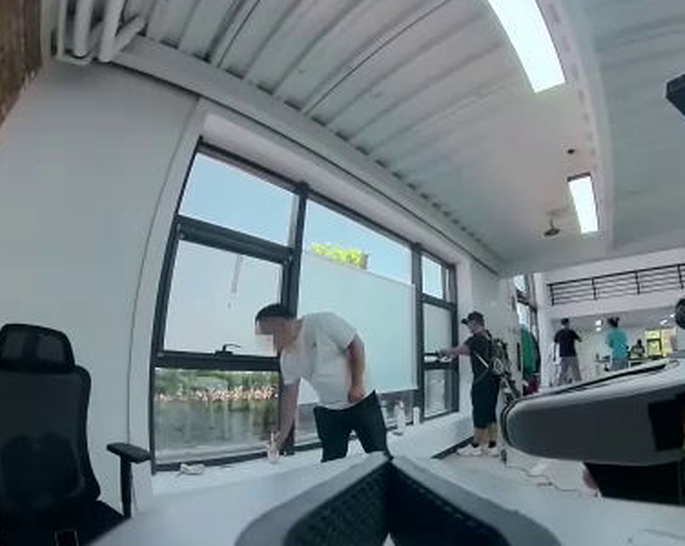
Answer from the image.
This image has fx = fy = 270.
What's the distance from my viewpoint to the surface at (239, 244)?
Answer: 1.97 m from the camera.
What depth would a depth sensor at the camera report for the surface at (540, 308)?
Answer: It's roughly 5.08 m from the lens.
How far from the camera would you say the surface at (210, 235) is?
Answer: Maybe 1.85 m.
